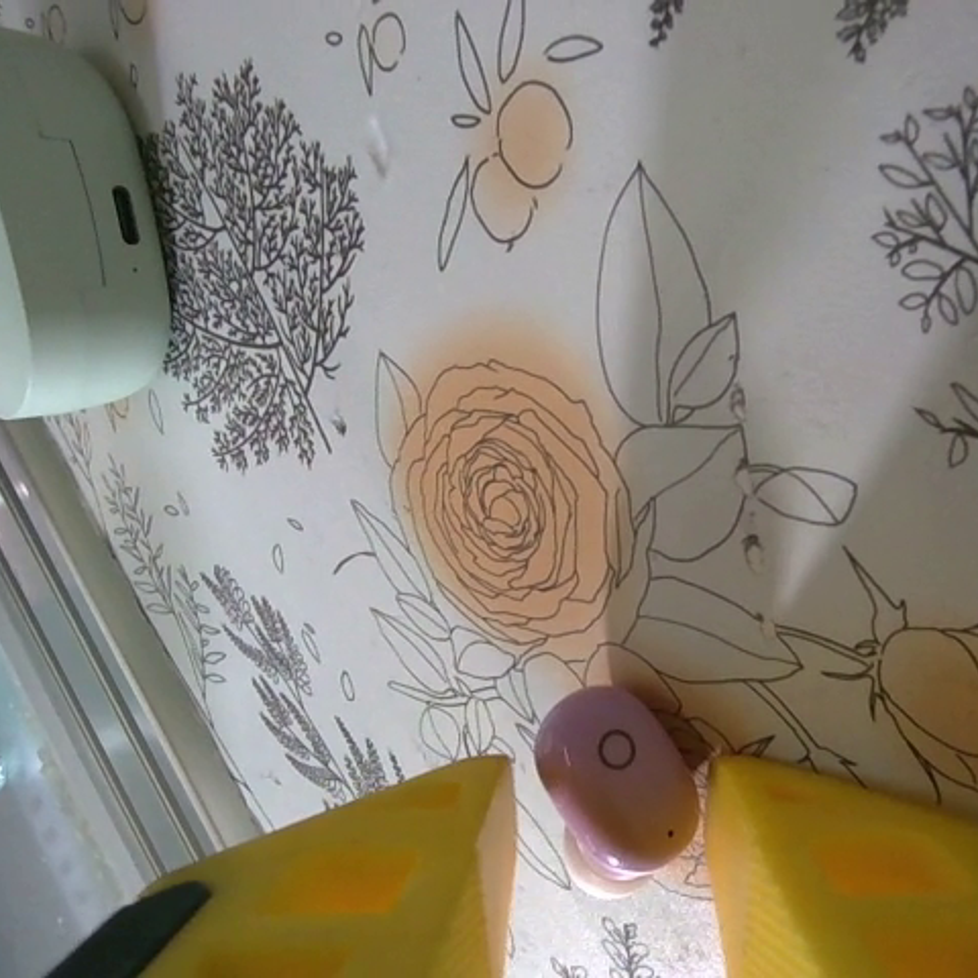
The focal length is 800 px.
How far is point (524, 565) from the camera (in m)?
0.10
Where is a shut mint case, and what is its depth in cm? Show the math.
Location: (45, 214)
Opposite edges: (58, 45), (58, 412)
Span in pixels = 412 − 45 = 367 px
Actual span ≈ 5.6 cm
Depth = focal length × actual span ÷ span in pixels = 800 × 5.6 ÷ 367 = 12.2 cm
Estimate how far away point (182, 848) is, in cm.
19.8
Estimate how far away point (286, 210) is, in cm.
11.1
